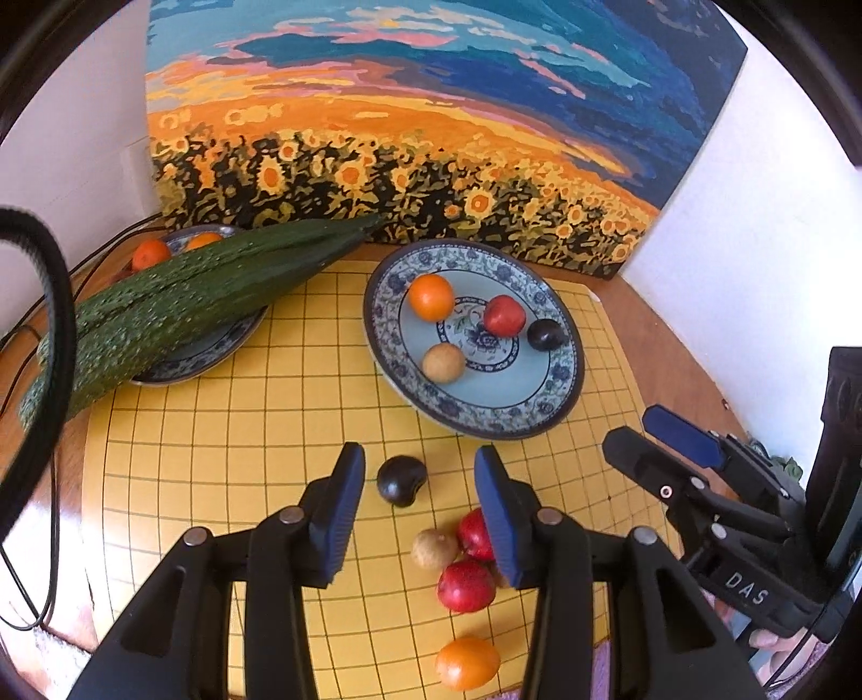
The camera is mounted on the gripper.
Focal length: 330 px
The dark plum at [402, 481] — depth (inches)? Around 6.4 in.
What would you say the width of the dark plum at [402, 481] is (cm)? Around 2.4 cm.
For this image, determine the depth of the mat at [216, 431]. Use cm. Around 16.8 cm.
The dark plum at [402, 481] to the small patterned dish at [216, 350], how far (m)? Around 0.140 m.
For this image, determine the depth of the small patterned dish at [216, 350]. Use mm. Around 183 mm.
